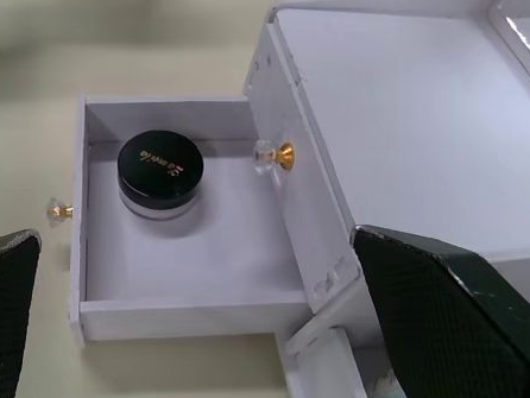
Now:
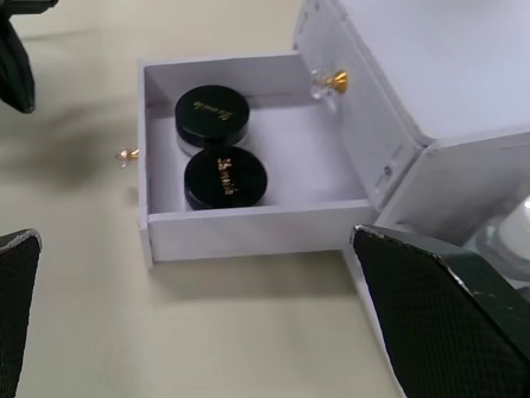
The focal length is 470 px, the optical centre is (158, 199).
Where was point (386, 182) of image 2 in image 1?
[326, 291]
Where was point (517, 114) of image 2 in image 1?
[472, 235]
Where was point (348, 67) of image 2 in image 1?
[296, 142]
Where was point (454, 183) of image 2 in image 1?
hidden
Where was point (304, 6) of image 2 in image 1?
[259, 54]
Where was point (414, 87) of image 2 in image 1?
[364, 187]
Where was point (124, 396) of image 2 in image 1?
out of view
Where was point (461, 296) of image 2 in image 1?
on the gripper
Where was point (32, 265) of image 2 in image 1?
on the gripper
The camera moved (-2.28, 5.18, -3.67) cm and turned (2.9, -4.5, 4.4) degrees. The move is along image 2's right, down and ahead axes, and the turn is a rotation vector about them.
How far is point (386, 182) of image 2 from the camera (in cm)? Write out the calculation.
In image 1: (326, 291)
Lens distortion: small
With the camera's turn undone = (326, 291) rotated by (-2.9, 4.5, -4.4) degrees = (379, 304)
Disparity in y = 304 - 182 = 122 px
Pixels from centre = 304 - 199 = 105 px
Depth = (focal length * move down - pixels from centre * move ahead) / disparity = (470 * 5.18 - 105 * (-3.67)) / 122 = (2434.6 - (-385.35)) / 122 = 2819.95 / 122 = 23.1 cm
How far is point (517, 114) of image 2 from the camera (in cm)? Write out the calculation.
In image 1: (472, 235)
Lens distortion: small
With the camera's turn undone = (472, 235) rotated by (-2.9, 4.5, -4.4) degrees = (533, 235)
Disparity in y = 235 - 114 = 121 px
Pixels from centre = 235 - 199 = 36 px
Depth = (focal length * move down - pixels from centre * move ahead) / disparity = (470 * 5.18 - 36 * (-3.67)) / 121 = (2434.6 - (-132.12)) / 121 = 2566.72 / 121 = 21.2 cm
